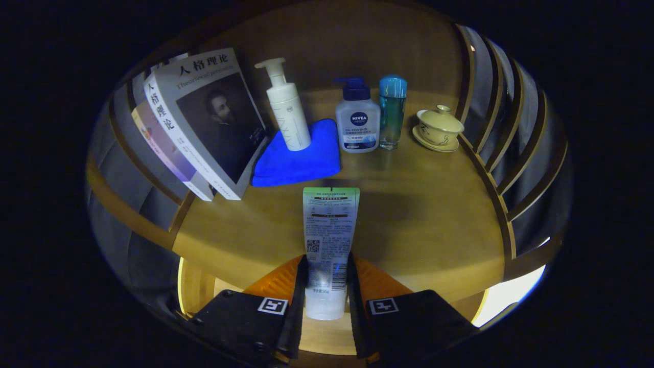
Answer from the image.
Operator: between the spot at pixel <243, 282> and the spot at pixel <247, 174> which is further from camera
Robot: the spot at pixel <247, 174>
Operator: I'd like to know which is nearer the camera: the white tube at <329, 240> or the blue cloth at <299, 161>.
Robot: the white tube
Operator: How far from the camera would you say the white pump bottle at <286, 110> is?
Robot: ~20.1 cm
